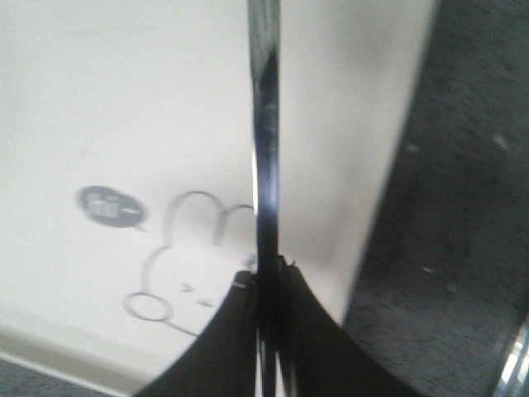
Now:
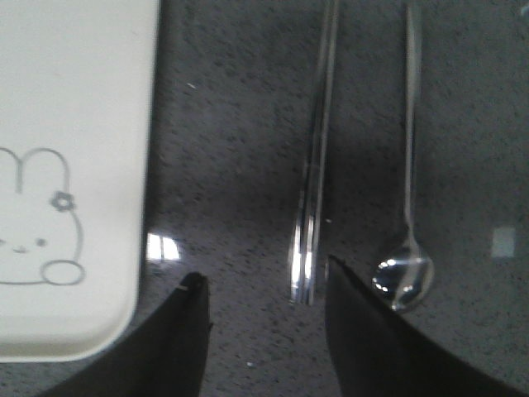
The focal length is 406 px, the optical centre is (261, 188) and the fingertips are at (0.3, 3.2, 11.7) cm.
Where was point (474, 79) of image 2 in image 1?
out of view
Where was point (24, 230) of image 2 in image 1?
[214, 284]
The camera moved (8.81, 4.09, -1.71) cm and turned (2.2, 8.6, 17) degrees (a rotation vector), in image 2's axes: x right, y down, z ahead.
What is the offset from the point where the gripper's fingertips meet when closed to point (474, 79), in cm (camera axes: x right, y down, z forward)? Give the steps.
In image 1: out of view, so can't triangulate
Estimated depth ≈ 24.1 cm
Right of the camera ≈ 12.5 cm
Down from the camera ≈ -6.4 cm
From the fingertips = (right, down, depth) − fingertips = (12.5, -6.4, 24.1) − (0.3, 3.2, 11.7) = (12.2, -9.6, 12.4) cm
Between the fingers? no
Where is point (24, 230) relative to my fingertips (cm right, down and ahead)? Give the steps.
In image 1: (214, 284)
Lens distortion: small
Corrected for the turn = (214, 284) rotated by (-2.2, -8.6, -17) degrees = (185, 322)
Shift in x = 185 − 24 = 161 px
Pixels from centre = 185 − 261 = -76 px
Depth = (focal length × move right − pixels from centre × move ahead) / shift = (406 × 8.81 − (-76) × (-1.71)) / 161 = (3576.86 − 129.96) / 161 = 3446.9 / 161 = 21.4 cm
Right of the camera = (x − centre x) × depth / focal length = (24 − 261) × 21.4 / 406 = -12.5 cm
Down from the camera = (y − centre y) × depth / focal length = (230 − 188) × 21.4 / 406 = 2.2 cm
From the fingertips = (right, down, depth) − fingertips = (-12.5, 2.2, 21.4) − (0.3, 3.2, 11.7) = (-12.8, -1.0, 9.7) cm
Between the fingers? no
